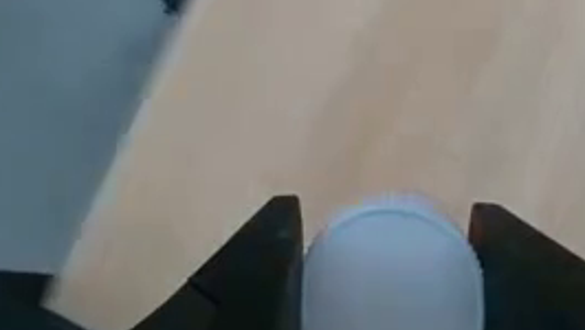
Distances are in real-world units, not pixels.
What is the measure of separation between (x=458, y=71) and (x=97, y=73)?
3.718 ft

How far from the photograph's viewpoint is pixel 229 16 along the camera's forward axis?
19.2cm

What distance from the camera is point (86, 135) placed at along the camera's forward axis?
3.981 feet

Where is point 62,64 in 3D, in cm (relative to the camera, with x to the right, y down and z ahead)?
(-39.9, -17.6, 125.8)

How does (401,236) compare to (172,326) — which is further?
(401,236)

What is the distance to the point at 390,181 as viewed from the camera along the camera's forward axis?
0.174m

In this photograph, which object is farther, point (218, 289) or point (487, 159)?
point (487, 159)

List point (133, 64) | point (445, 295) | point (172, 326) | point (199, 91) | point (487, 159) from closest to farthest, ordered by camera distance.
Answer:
1. point (172, 326)
2. point (445, 295)
3. point (487, 159)
4. point (199, 91)
5. point (133, 64)

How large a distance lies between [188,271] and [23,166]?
44.78 inches

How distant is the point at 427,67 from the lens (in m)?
0.175

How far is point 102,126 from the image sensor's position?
47.54 inches

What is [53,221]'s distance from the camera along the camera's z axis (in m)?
1.196

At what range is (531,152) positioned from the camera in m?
0.165

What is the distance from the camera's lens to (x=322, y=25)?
18.4 cm

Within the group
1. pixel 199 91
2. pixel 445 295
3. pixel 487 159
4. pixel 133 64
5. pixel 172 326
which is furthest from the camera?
pixel 133 64

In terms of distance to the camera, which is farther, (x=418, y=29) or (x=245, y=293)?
(x=418, y=29)

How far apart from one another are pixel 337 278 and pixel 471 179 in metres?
0.081

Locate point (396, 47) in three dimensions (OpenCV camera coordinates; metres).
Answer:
(0.027, -0.030, 0.177)

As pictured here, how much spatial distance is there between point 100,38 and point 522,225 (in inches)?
48.51

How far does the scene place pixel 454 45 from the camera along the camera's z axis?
173 mm

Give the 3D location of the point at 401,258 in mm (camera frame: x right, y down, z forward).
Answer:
(15, 12, 96)

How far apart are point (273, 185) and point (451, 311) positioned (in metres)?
0.094

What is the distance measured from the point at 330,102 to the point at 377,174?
2.2cm
